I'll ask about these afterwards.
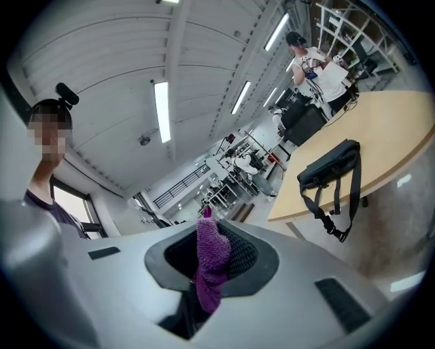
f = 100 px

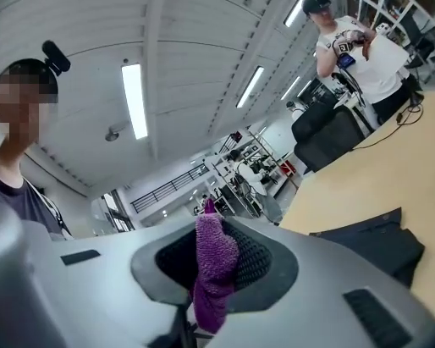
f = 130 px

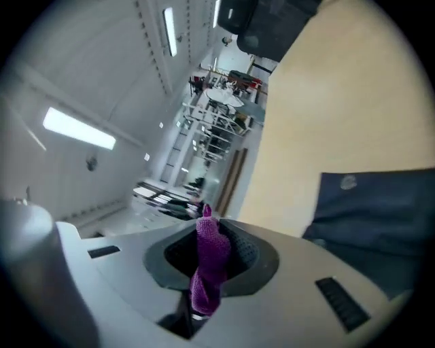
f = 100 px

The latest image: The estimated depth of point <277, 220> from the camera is 0.18 m.
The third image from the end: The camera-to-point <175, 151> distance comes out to 3.11 m.
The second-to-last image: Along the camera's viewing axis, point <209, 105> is 2.81 m out.
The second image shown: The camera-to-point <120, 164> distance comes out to 2.50 m.
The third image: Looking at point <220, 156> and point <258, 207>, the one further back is point <220, 156>.
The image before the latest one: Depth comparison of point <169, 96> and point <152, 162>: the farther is point <152, 162>.
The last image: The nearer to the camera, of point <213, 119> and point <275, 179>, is point <275, 179>.
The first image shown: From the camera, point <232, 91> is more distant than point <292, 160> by 1.62 m.
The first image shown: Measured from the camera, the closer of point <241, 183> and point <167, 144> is point <167, 144>.
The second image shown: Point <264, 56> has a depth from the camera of 2.21 m.
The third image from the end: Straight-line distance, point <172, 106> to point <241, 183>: 3.24 m.
